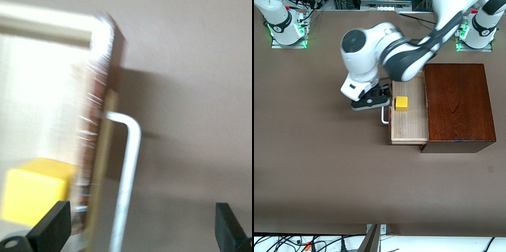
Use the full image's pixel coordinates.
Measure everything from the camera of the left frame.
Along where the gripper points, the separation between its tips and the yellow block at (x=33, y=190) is six centimetres.
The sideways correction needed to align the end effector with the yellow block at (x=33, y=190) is ten centimetres left.
